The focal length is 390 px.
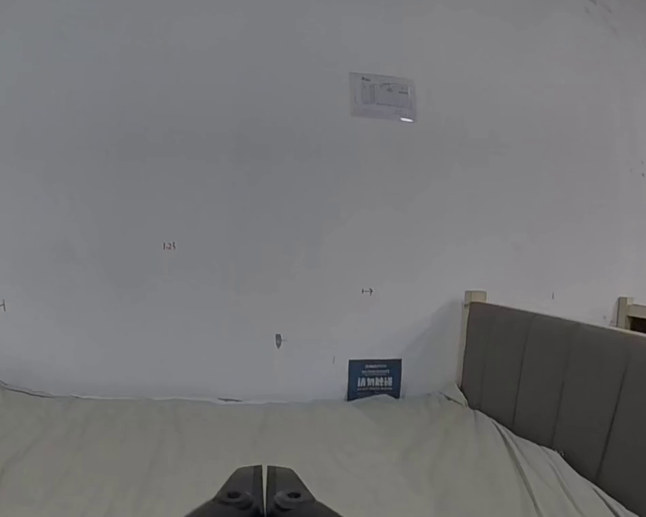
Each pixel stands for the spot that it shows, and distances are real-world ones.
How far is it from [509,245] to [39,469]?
1493 millimetres

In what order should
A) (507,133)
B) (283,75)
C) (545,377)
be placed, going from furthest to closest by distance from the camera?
(507,133)
(283,75)
(545,377)

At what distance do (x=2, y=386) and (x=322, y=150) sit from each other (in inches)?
50.68

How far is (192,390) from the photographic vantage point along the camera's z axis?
1109 mm

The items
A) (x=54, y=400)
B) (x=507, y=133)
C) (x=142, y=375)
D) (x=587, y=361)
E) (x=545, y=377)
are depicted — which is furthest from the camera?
(x=507, y=133)

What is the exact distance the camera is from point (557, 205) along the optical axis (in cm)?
133.0

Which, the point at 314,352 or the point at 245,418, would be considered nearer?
the point at 245,418

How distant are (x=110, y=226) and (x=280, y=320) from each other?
61.5 cm

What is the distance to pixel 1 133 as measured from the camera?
102.5cm

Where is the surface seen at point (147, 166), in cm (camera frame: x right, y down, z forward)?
(-53.9, -30.2, 111.1)

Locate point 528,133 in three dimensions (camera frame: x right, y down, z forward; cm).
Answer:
(78.7, -48.5, 131.8)

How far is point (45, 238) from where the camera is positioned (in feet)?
3.446

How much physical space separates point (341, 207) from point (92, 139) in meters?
0.844

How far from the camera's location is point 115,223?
3.580ft

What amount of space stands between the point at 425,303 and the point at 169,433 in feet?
2.832

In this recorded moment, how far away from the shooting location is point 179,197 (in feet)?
3.691

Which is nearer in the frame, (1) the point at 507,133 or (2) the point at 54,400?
(2) the point at 54,400

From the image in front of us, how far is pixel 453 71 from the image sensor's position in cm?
127.6

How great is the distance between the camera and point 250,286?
3.775 feet

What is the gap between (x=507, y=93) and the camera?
1310 mm

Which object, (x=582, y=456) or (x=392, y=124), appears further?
(x=392, y=124)

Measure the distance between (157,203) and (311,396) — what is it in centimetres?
77.9

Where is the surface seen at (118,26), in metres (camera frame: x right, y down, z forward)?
(-0.686, -0.855, 1.095)
